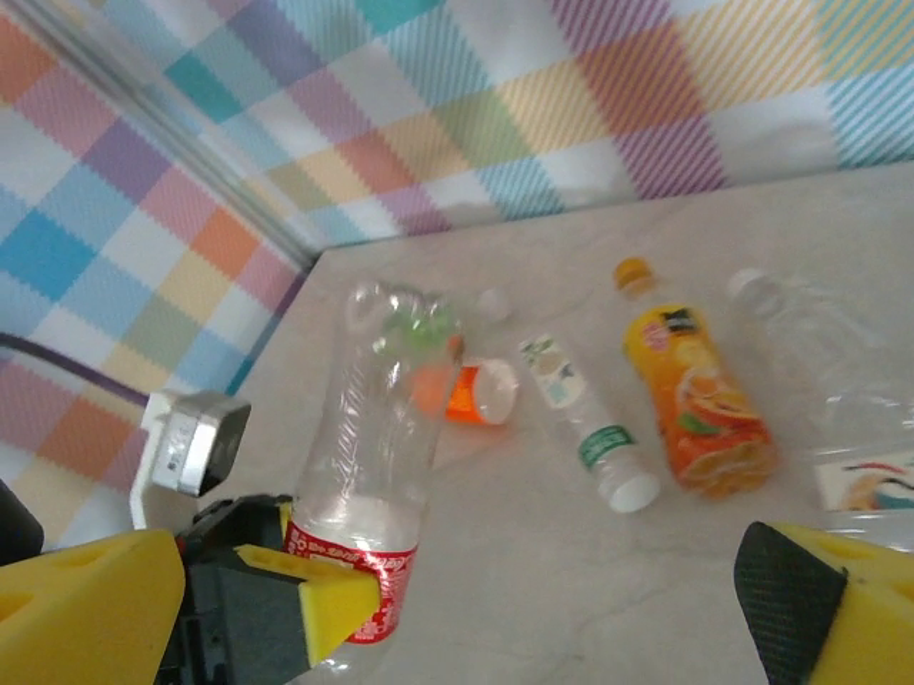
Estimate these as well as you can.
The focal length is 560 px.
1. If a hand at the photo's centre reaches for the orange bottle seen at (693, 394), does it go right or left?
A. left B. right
B
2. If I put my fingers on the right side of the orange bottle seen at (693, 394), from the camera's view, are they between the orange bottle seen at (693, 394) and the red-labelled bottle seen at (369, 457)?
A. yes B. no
B
